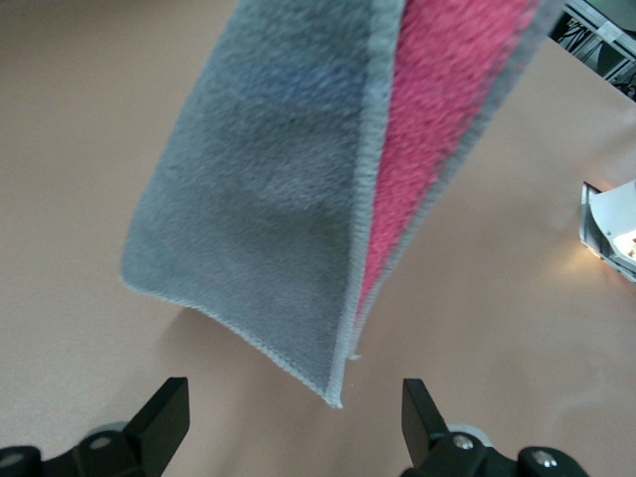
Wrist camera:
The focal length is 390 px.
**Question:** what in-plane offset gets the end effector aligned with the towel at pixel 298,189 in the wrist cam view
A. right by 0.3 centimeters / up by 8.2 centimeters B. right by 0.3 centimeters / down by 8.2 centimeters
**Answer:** A

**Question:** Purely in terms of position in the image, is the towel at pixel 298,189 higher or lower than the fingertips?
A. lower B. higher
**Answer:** B

